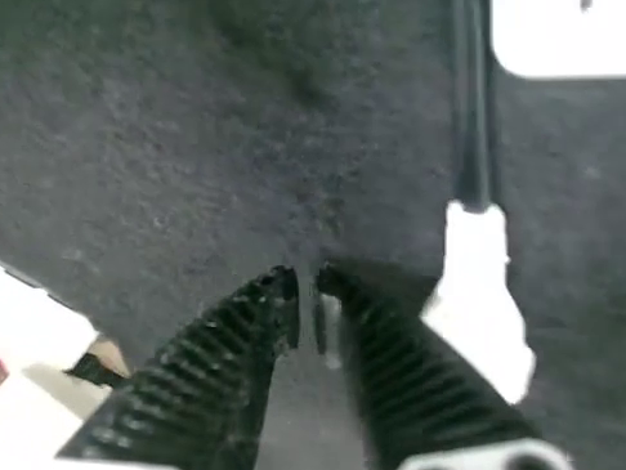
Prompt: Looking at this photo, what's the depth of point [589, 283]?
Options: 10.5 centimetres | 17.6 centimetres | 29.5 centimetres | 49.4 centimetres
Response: 10.5 centimetres

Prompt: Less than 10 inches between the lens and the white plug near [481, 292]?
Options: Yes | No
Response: Yes

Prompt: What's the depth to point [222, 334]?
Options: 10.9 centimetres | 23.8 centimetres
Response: 10.9 centimetres

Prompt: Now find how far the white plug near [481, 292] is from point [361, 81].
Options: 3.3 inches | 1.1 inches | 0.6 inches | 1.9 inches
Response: 1.9 inches

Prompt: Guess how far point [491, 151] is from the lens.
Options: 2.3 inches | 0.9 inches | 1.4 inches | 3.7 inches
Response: 3.7 inches

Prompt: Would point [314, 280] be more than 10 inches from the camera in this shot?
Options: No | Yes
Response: No

